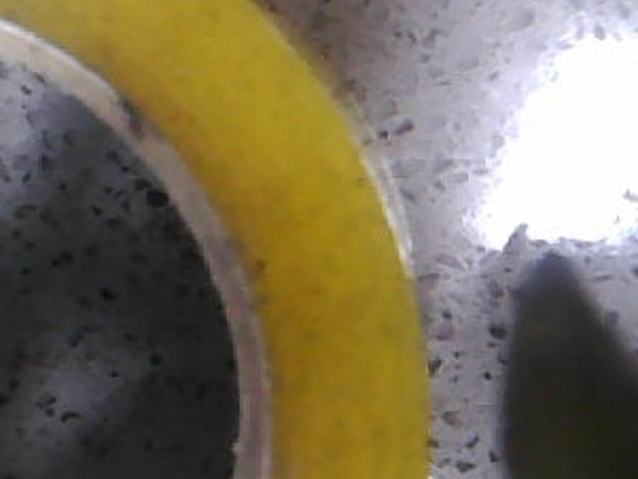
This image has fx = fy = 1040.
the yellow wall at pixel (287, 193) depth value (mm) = 96
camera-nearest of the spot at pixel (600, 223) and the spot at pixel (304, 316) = spot at pixel (304, 316)
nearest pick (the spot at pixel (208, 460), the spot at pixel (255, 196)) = spot at pixel (255, 196)
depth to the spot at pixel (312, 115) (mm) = 95
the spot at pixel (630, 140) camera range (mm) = 140
